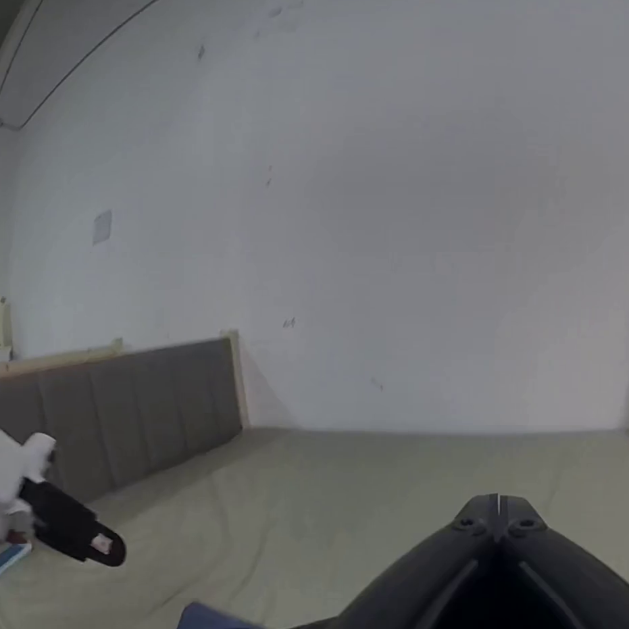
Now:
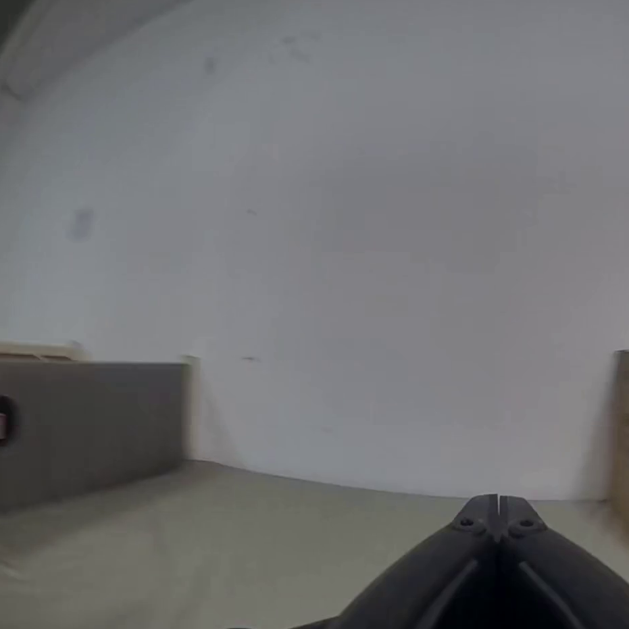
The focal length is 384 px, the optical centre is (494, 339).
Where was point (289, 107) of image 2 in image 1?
[291, 75]
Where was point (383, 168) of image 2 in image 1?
[395, 117]
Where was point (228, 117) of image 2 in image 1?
[231, 96]
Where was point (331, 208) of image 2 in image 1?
[349, 165]
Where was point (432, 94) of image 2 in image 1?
[434, 38]
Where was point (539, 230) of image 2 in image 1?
[563, 157]
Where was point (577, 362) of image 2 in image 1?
[616, 288]
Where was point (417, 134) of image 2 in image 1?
[425, 79]
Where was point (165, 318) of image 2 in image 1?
[202, 300]
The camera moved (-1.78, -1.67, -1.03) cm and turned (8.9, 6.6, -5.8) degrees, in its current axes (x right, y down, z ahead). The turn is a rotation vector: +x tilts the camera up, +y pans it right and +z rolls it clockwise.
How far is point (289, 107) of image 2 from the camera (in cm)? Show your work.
In image 1: (291, 75)
Lens distortion: too large to triangulate
Depth ≈ 123.3 cm
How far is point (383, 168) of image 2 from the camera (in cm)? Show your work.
In image 1: (395, 117)
Lens distortion: too large to triangulate
Depth ≈ 123.0 cm
